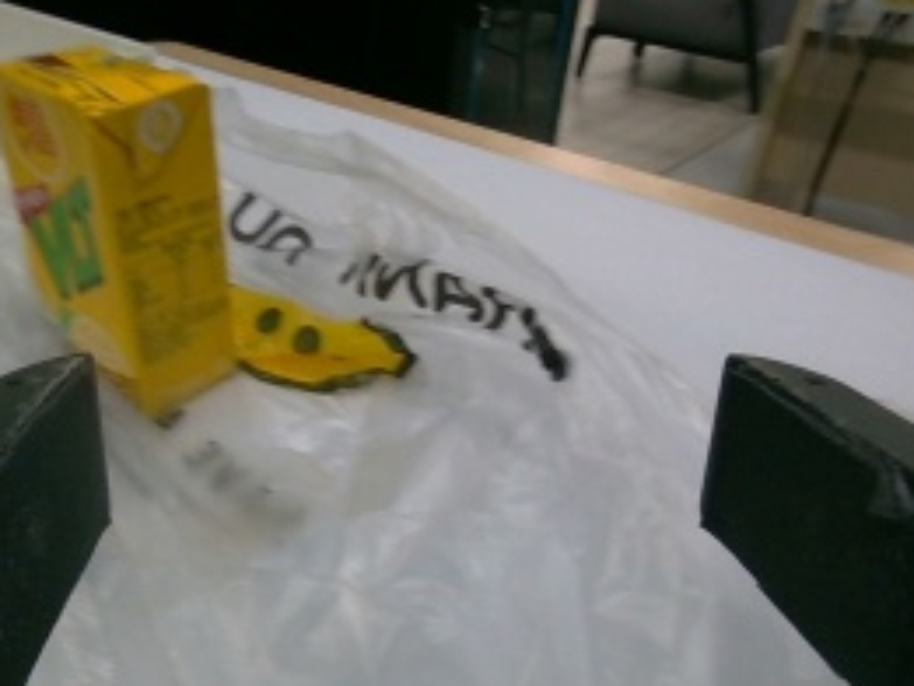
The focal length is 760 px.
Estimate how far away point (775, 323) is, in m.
0.32
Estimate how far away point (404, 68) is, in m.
1.48
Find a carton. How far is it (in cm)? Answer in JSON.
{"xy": [113, 215], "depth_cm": 21.8}
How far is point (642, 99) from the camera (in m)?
2.98
